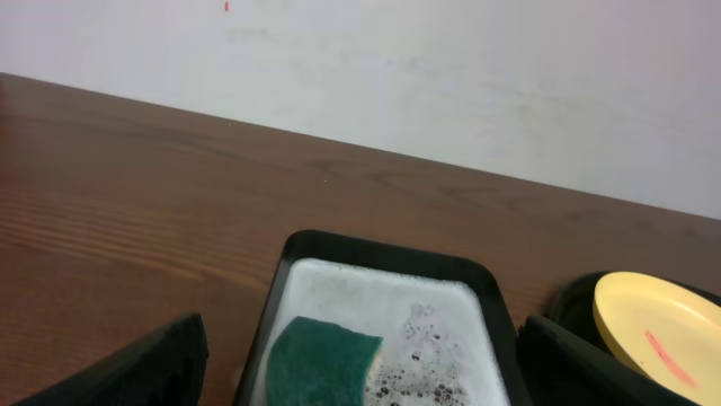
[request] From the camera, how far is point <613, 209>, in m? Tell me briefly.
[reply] Point <613, 209> lies at roughly 0.609 m from the camera.
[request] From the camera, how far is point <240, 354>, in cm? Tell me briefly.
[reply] In camera coordinates, point <240, 354> has a depth of 25.3 cm.
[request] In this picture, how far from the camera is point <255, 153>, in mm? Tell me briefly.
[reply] The range from the camera to point <255, 153> is 500 mm.
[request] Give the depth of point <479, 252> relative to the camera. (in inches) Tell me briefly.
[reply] From where the picture was taken, point <479, 252> is about 16.6 in away.
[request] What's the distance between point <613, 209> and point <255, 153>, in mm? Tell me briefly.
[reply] Measured point to point, point <613, 209> and point <255, 153> are 583 mm apart.
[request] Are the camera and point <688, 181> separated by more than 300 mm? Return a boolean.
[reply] True
